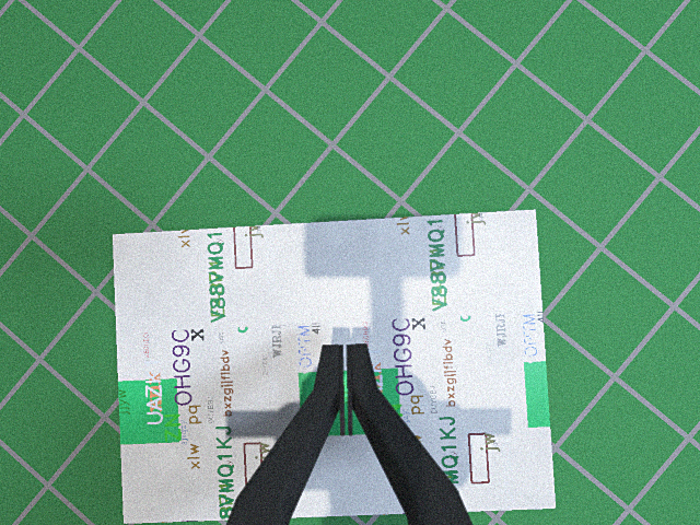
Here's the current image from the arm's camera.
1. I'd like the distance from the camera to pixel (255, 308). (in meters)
0.160
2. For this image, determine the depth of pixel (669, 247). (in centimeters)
17.2
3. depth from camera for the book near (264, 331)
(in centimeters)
15.9
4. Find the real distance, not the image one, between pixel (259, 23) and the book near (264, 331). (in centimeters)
16.2
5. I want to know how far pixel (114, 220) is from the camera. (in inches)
7.1
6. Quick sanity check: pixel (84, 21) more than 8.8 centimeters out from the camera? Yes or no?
Yes.
